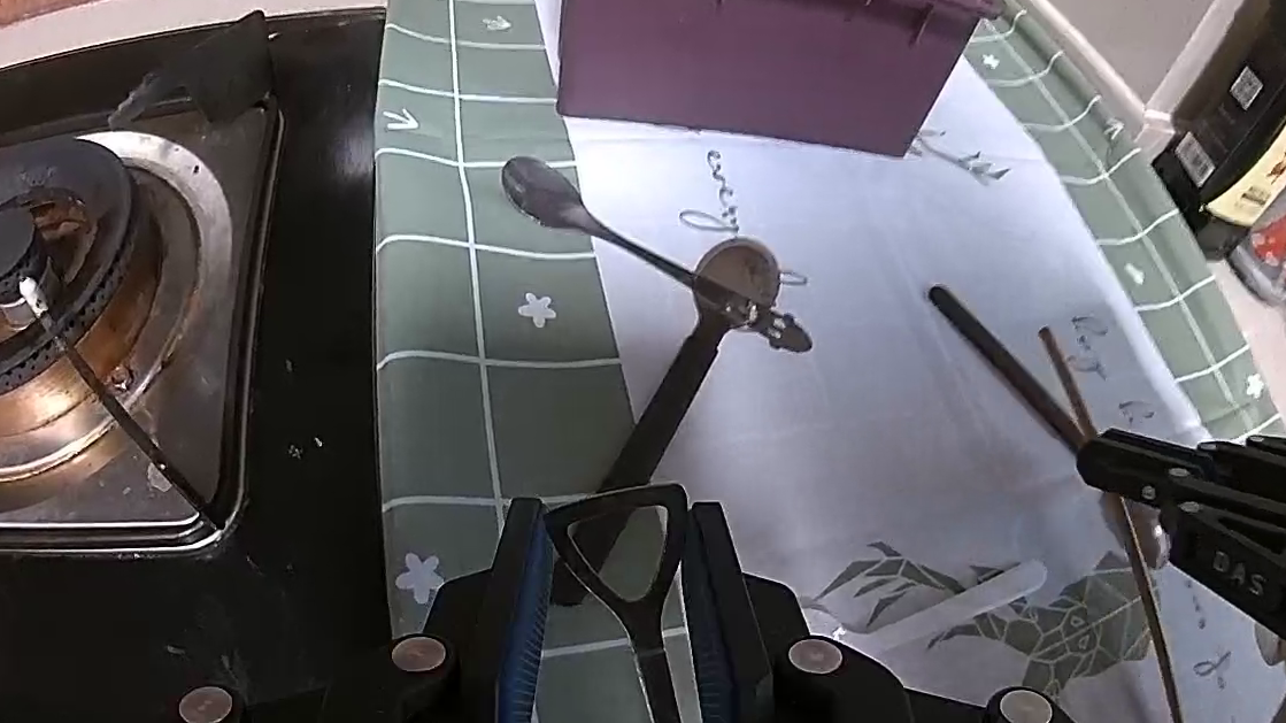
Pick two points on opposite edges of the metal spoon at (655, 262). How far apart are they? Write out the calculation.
True size ≈ 13.7 cm
Edges: (502, 168), (797, 351)
Apparent size = √((797 - 502)² + (351 - 168)²) = 347 px
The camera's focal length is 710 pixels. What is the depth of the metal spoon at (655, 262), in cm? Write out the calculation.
Depth = focal length × true size / apparent size = 710 × 13.7 / 347 = 28.0 cm
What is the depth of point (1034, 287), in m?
0.308
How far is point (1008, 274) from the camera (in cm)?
30.9
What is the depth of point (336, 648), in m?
0.170
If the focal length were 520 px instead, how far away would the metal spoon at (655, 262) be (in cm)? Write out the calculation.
Depth = focal length × true size / apparent size = 520 × 13.7 / 347 = 20.5 cm
